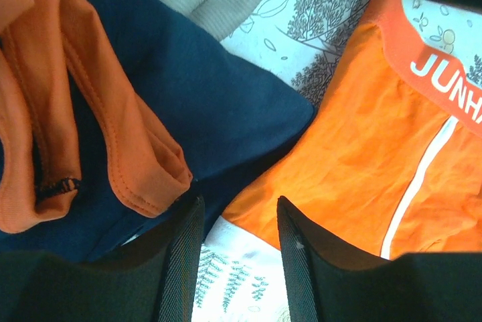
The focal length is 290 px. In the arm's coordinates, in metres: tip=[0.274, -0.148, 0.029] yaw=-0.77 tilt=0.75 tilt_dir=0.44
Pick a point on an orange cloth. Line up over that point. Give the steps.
Orange cloth: pixel (14, 80)
Where the gripper would land: (239, 198)
Error right in the image ≈ -0.078 m
Error up in the image ≈ 0.054 m
Image right, in the arm's axes = (cos(yaw), sin(yaw)) = (cos(-0.77), sin(-0.77)) = (0.718, -0.696)
Image up, in the arm's axes = (-sin(yaw), cos(yaw)) = (0.696, 0.718)
Move = error right * image right + error up * image up = -0.078 * (0.718, -0.696) + 0.054 * (0.696, 0.718) = (-0.018, 0.093) m
Goal = tip + move = (0.274, -0.148) + (-0.018, 0.093) = (0.256, -0.055) m
Distance to move = sqrt((-0.018)^2 + 0.093^2) = 0.095 m
Already lined up (within 0.02 m)? 0.095 >= 0.02, so no
